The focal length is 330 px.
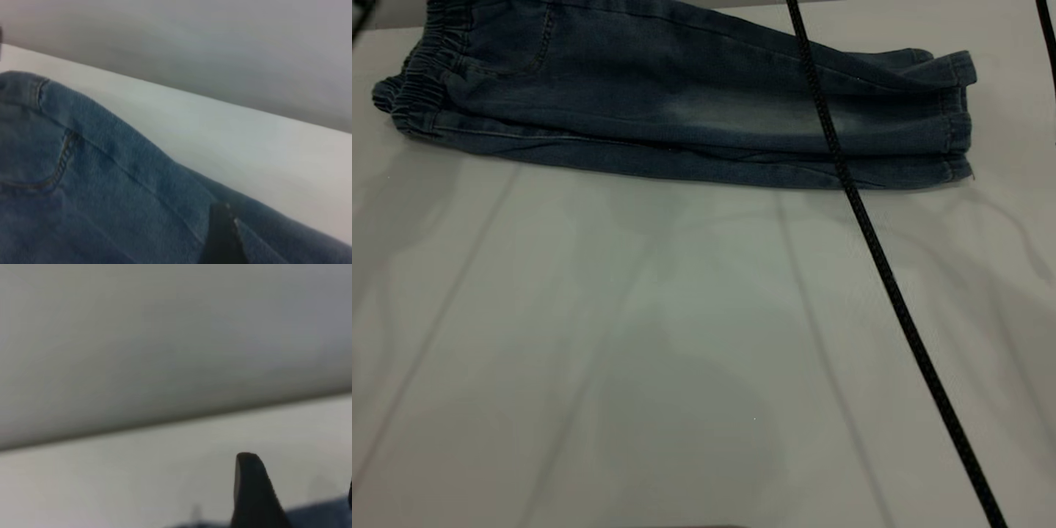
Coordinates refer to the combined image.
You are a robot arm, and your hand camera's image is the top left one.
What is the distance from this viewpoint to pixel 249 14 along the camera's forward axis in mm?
308

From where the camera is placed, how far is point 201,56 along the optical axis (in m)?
0.37

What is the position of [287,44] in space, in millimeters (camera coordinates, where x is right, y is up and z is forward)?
(108, 86, 318)

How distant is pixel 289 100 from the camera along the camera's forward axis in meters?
0.38

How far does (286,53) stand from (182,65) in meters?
0.12

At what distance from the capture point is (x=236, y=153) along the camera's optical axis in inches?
10.62

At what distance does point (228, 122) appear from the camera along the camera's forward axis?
0.948 ft

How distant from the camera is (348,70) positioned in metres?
0.32

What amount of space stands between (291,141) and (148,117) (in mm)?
123

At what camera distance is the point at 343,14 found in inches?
10.87

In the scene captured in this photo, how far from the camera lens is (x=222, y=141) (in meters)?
0.28

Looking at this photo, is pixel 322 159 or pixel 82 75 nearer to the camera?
pixel 322 159

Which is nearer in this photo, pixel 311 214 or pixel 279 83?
pixel 311 214

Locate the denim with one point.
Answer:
(110, 181)

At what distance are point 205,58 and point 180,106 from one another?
93mm

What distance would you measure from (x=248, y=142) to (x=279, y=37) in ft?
0.37

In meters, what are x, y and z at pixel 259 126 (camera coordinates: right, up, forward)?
(0.073, 0.007, 0.283)

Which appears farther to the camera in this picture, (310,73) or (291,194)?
(310,73)
